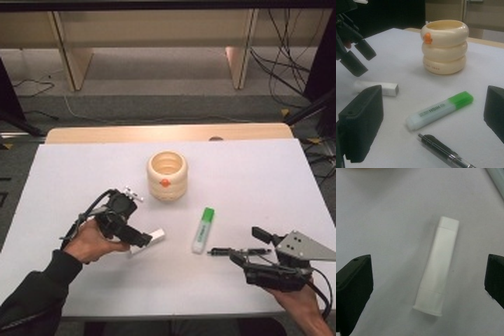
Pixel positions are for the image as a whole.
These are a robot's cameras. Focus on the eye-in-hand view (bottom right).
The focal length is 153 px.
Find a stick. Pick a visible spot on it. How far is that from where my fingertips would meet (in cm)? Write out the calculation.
Where the fingertips would meet: pixel (430, 262), depth ≈ 11.4 cm
Stick: pixel (438, 268), depth ≈ 14.1 cm
Ahead = object depth − fingertip depth = 14.1 − 11.4 = 2.7 cm
Right of the fingertips ≈ 1.0 cm
Down from the fingertips ≈ 0.8 cm
Distance = √(ahead² + right² + down²) = √(2.7² + 1.0² + 0.8²) = 3.0 cm
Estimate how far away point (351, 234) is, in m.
0.154
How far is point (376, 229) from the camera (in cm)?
15.7
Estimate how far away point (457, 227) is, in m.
0.146
